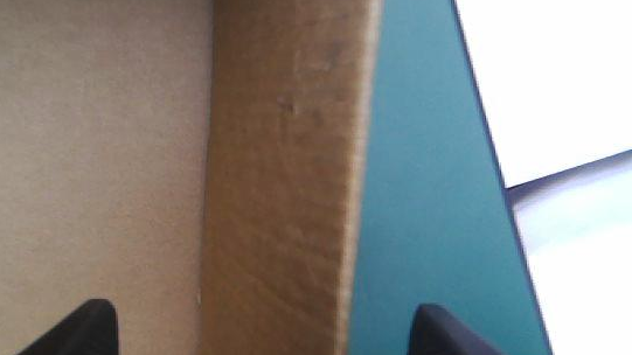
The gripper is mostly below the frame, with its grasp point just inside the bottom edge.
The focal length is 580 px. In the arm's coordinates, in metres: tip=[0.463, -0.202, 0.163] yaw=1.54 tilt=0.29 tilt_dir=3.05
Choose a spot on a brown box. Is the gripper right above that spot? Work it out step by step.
Brown box: at (73, 96)
Spot straight below the gripper: (255, 261)
Error right in the picture ~ -0.067 m
Error up in the picture ~ 0.058 m
Picture right, in the arm's axes = (cos(yaw), sin(yaw)) = (cos(1.54), sin(1.54)) = (0.031, 1.000)
Picture up, in the arm's axes = (-sin(yaw), cos(yaw)) = (-1.000, 0.031)
Move = error right * picture right + error up * picture up = -0.067 * (0.031, 1.000) + 0.058 * (-1.000, 0.031) = (-0.060, -0.065) m
Target = tip + move = (0.463, -0.202) + (-0.060, -0.065) = (0.403, -0.267) m
Distance to move = sqrt((-0.060)**2 + (-0.065)**2) = 0.088 m
Lined up (within 0.02 m)? 0.088 >= 0.02, so no
